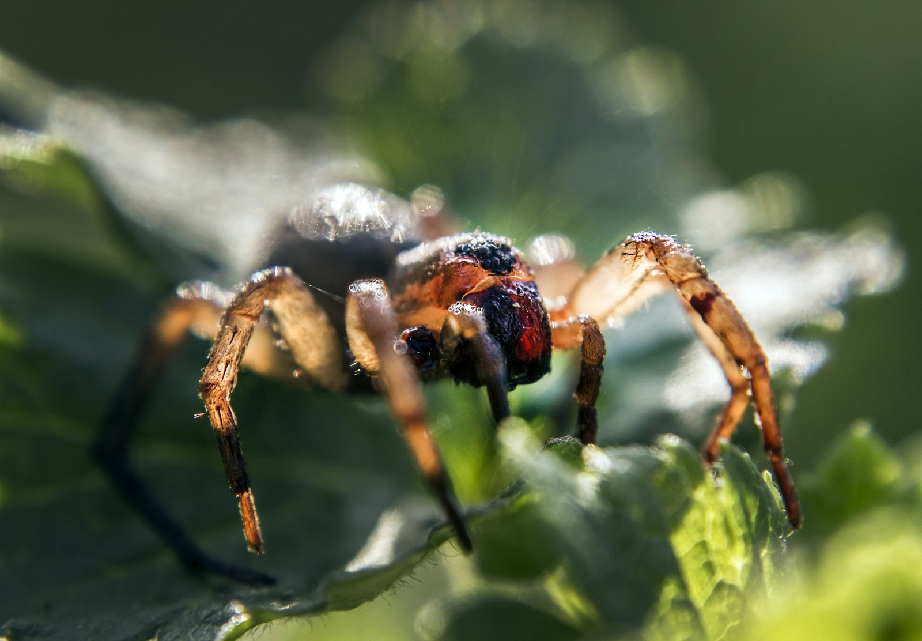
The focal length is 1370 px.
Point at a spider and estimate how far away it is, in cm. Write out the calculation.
Location: (415, 333)
Opposite edges: (133, 366), (730, 305)
Size in pixels = √((730 − 133)² + (366 − 305)²) = 600 px
Physical size ≈ 2.1 cm
Depth = focal length × physical size / size in pixels = 1370 × 2.1 / 600 = 4.8 cm
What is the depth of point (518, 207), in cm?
6.6
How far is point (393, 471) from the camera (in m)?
0.051
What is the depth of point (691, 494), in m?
0.036
